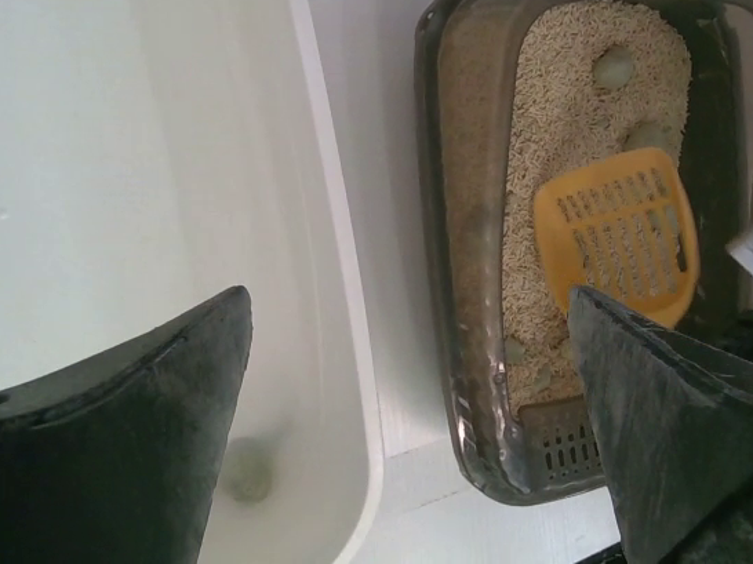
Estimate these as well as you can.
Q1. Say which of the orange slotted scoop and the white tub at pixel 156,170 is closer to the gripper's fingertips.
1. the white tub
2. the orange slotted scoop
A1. 1

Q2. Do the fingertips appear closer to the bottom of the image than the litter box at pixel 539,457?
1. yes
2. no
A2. 2

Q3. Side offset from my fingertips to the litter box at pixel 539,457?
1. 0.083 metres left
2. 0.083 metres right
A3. 2

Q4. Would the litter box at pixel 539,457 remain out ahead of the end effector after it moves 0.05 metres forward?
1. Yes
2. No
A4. 2

